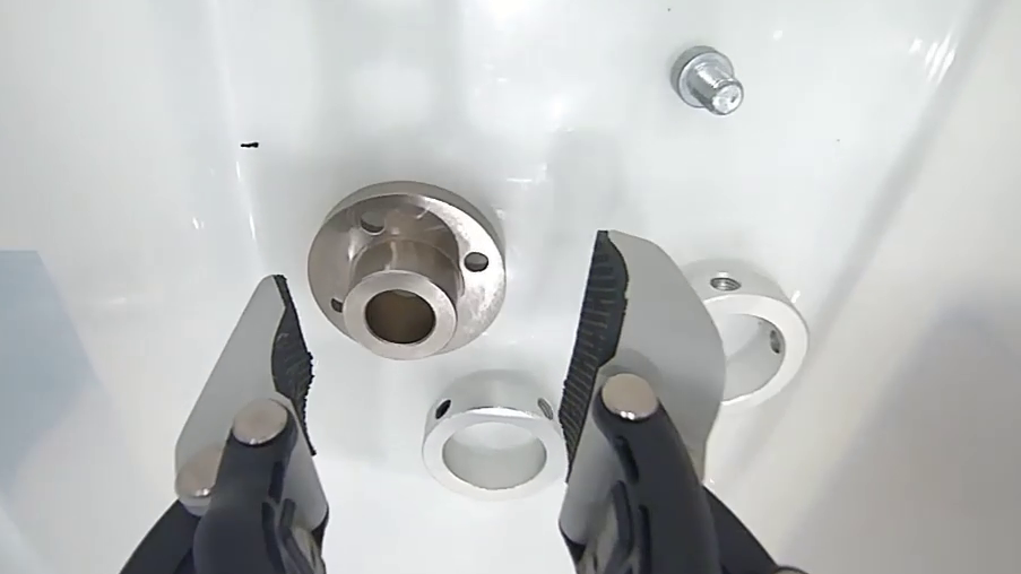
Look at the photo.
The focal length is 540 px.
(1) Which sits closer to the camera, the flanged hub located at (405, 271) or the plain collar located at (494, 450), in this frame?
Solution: The flanged hub
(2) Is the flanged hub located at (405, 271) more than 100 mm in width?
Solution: No
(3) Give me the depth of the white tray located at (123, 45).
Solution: 128 mm
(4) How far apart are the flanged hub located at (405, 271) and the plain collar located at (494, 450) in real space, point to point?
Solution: 104 mm
